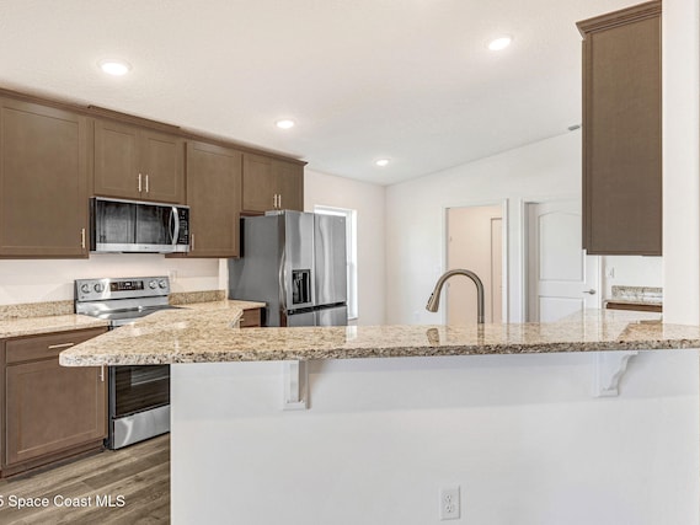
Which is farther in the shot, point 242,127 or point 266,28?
point 242,127

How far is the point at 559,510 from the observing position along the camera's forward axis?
4.88 ft

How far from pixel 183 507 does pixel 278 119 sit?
2.84m

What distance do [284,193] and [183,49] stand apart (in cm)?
218

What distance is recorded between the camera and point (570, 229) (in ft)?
16.2

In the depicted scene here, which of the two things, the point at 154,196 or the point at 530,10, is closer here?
the point at 530,10

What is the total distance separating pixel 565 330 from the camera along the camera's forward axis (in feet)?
4.64

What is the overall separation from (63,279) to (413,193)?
4286 millimetres

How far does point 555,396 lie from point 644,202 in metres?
0.93

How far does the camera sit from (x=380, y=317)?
6272 millimetres

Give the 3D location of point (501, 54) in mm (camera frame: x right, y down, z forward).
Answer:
(959, -1318, 2791)

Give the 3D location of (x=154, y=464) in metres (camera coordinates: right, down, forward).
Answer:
(-1.20, 1.24, 2.71)

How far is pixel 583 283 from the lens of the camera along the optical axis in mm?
4845

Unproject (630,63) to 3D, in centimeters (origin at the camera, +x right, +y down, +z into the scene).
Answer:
(119, -84, 186)

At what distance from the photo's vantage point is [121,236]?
3157 millimetres

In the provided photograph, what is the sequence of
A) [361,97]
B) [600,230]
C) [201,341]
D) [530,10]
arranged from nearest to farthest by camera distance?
1. [201,341]
2. [600,230]
3. [530,10]
4. [361,97]

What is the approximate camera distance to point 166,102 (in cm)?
301

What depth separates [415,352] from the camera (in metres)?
1.17

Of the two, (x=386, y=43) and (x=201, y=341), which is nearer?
(x=201, y=341)

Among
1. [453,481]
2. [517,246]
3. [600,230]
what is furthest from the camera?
[517,246]

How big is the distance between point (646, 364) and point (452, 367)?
68 centimetres

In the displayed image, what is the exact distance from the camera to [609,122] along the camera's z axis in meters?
1.91

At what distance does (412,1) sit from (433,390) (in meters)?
1.80
